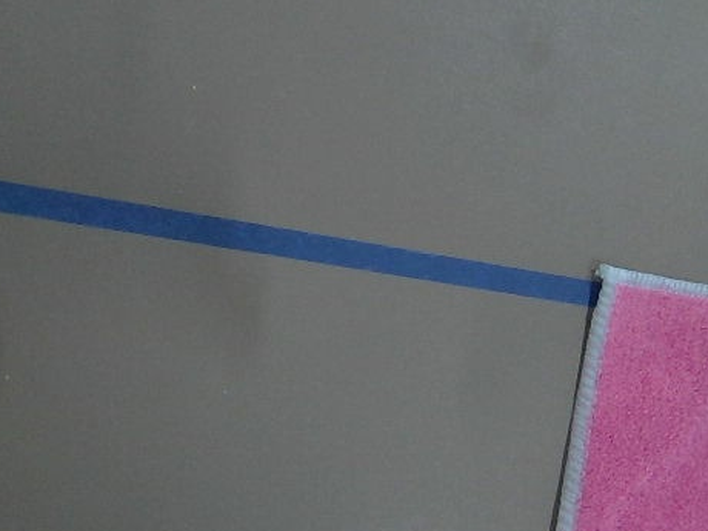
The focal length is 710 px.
Operator: I want the depth gap: how far behind the spot at pixel (190, 517) is the spot at pixel (661, 437)? Roughly is fine. Answer in a sentence.
Robot: The distance from the camera to the spot at pixel (661, 437) exceeds that to the spot at pixel (190, 517) by 4 cm.
Operator: How far from the camera would you say the spot at pixel (160, 436) is? Roughly is fine. Answer in a sentence.
Robot: The distance from the camera to the spot at pixel (160, 436) is 24 cm.
Operator: Say how far the spot at pixel (459, 359) is from the spot at pixel (190, 517). Roughly is fine. Answer in a sentence.
Robot: The segment joining the spot at pixel (459, 359) and the spot at pixel (190, 517) has a length of 11 cm.
Operator: From the camera, how far is the spot at pixel (174, 8)? Roughly is fine. Answer in a sentence.
Robot: Looking through the camera, the spot at pixel (174, 8) is about 24 cm away.
Operator: Tell me if the spot at pixel (293, 425) is nearer to the camera than 37 cm. Yes or no?
Robot: Yes
Operator: Find the distance between the spot at pixel (548, 151) and the camera. Roughly is fine. Answer in a sentence.
Robot: From the viewpoint of this photo, the spot at pixel (548, 151) is 28 cm away.
Operator: Camera distance of the spot at pixel (459, 359)? Roughly is fine. Answer in a sentence.
Robot: Judging by eye, the spot at pixel (459, 359) is 27 cm from the camera.
